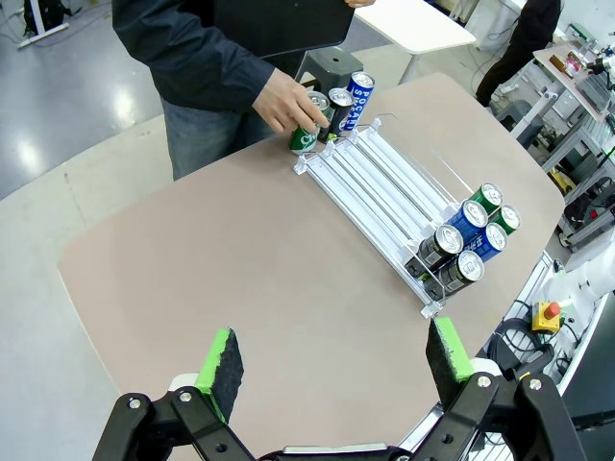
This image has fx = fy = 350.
Tell me the distance from the viewpoint to the point at <568, 69>. Round it.
155cm
Tell me the distance from the viewpoint to the point at <525, 97>. Round it.
290cm
Tell me the distance from the viewpoint to the point at <283, 45>. Round it.
60cm
Tell me the distance from the viewpoint to the point at <307, 419>. Round it.
47cm
Tell me the distance from the viewpoint to the point at <356, 406>. Round it.
50cm
Tell me the distance from the viewpoint to the point at <493, 29>. Round it.
270cm
The point at <197, 305> — depth? Round it.
51cm
